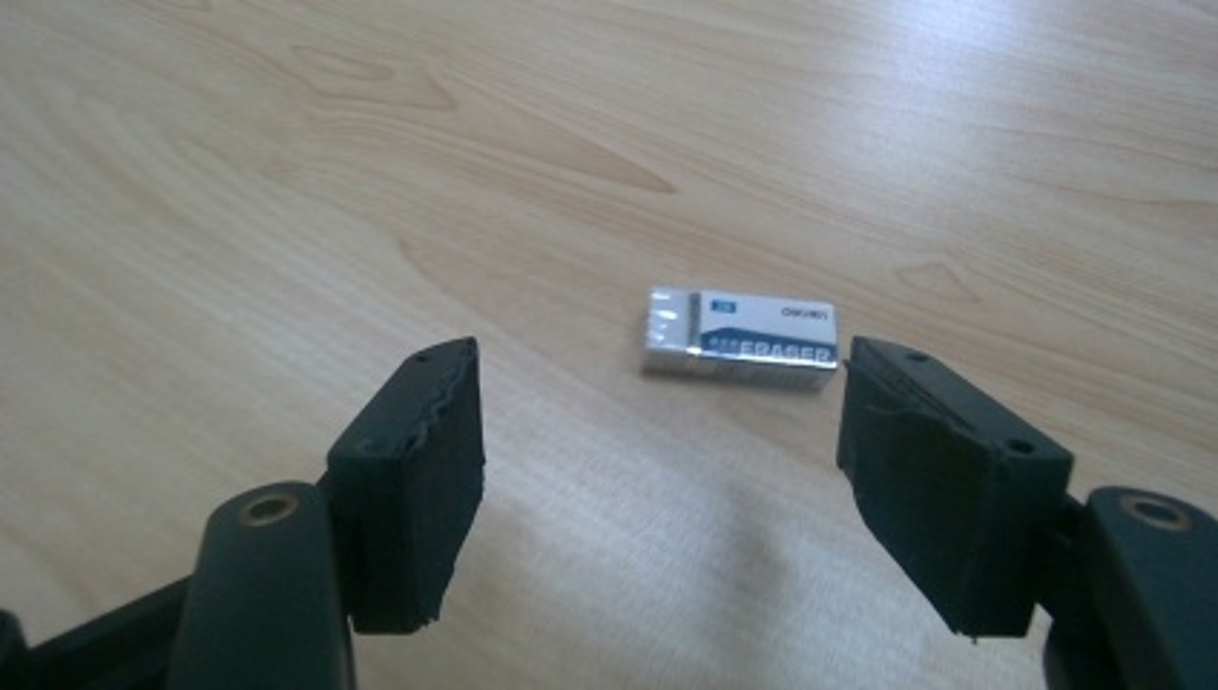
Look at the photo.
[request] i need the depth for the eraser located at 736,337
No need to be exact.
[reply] 14 cm.
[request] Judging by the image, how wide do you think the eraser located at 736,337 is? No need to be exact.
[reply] It measures about 2 cm.
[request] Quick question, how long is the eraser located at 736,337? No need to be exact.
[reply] Best guess, 4 cm.
